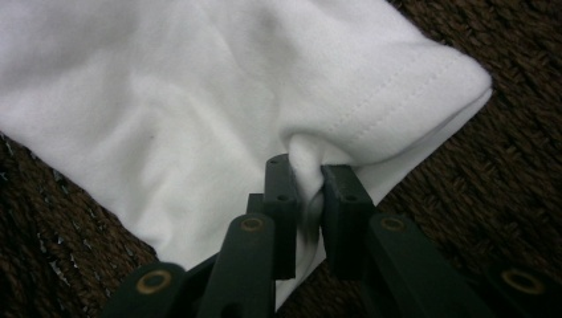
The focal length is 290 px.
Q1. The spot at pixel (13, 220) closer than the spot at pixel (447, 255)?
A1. No.

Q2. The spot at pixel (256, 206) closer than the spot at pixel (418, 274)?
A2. No.

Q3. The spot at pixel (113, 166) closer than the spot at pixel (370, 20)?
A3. No.

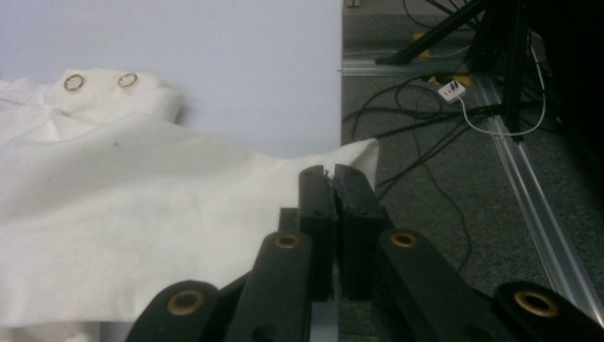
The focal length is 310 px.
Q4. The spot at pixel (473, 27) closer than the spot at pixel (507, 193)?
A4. No.

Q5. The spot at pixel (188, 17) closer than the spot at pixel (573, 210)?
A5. Yes.

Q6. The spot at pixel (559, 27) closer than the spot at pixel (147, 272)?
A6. No.

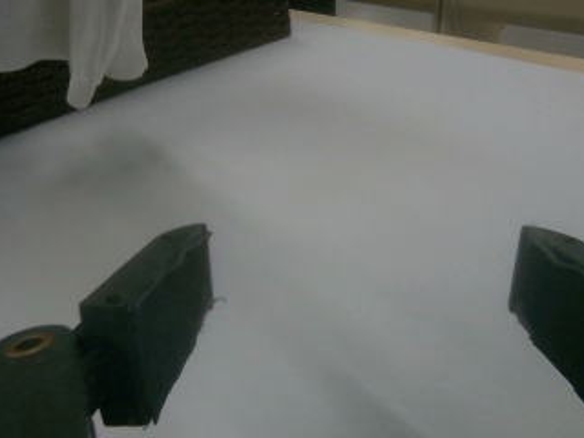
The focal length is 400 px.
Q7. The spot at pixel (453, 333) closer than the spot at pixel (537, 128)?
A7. Yes.

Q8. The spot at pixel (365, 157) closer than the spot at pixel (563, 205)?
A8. No.

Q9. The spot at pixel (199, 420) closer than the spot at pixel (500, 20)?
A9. Yes.

